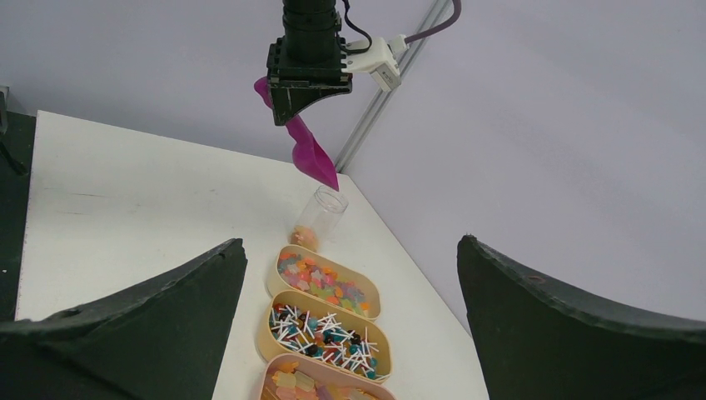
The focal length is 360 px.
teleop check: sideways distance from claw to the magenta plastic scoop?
left 6.3 cm
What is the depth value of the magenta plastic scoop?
53.2 cm
